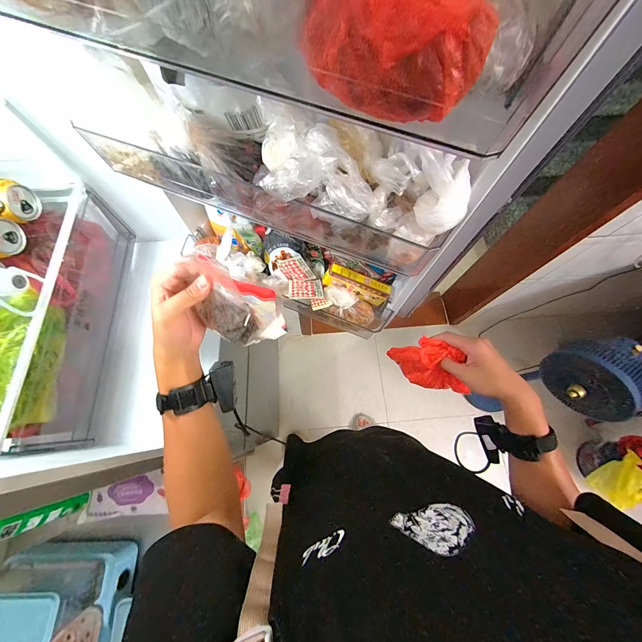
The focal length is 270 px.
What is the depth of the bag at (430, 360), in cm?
52.6
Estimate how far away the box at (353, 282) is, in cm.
52.1
